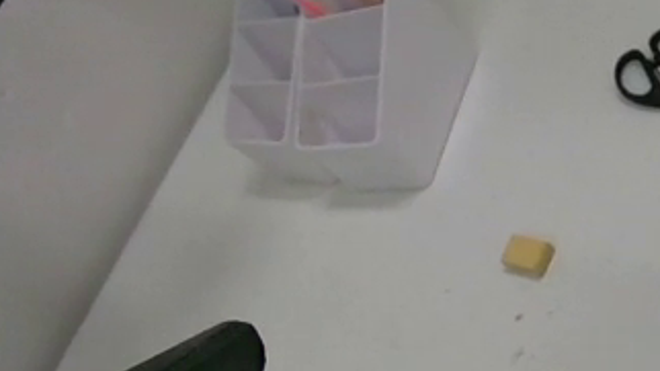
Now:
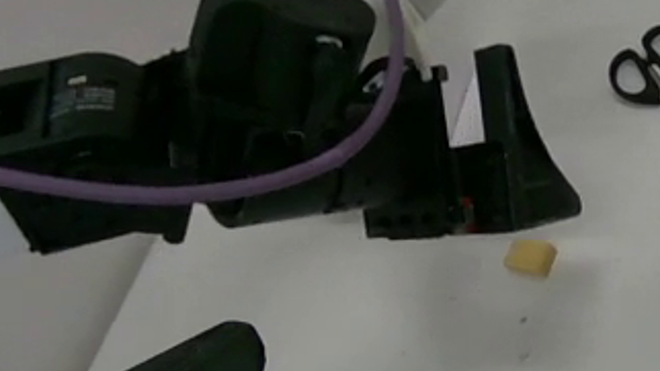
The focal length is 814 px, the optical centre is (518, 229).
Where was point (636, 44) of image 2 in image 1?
[643, 45]
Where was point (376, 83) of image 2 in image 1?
moved
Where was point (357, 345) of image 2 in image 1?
[348, 334]
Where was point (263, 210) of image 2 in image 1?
moved
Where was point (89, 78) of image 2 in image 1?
moved
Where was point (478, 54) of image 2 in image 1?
moved
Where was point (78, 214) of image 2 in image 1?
moved
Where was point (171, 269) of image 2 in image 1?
[157, 246]
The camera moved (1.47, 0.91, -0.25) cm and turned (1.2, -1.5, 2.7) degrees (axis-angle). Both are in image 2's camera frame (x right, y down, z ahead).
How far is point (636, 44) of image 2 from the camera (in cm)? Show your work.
Match in image 1: (643, 45)
Lens distortion: small
With the camera's turn undone = (643, 45) rotated by (-1.2, 1.5, -2.7) degrees = (656, 56)
Parallax in x = 656 - 636 = 20 px
Pixels from centre = 656 - 518 = 138 px
Depth = (focal length × move right - pixels from centre × move ahead) / parallax = (814 × 1.47 - 138 × (-0.25)) / 20 = (1196.58 - (-34.5)) / 20 = 1231.08 / 20 = 61.6 cm
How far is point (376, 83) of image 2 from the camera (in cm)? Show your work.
Match in image 1: it moved, so can't triangulate
Depth by eye ≈ 39.0 cm
